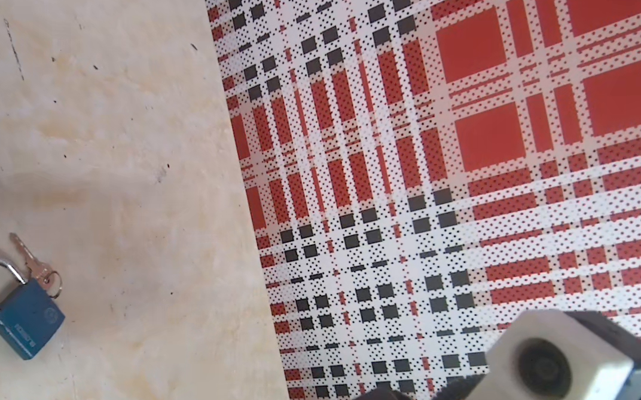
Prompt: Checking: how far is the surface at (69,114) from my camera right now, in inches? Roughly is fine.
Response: ~12 in

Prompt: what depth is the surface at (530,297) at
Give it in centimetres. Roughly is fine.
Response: ~58 cm

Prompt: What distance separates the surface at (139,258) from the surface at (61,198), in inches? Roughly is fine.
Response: ~4 in

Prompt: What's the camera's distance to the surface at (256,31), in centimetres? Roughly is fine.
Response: ~68 cm

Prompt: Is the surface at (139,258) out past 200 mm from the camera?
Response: Yep

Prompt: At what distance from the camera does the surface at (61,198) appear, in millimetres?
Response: ~286 mm

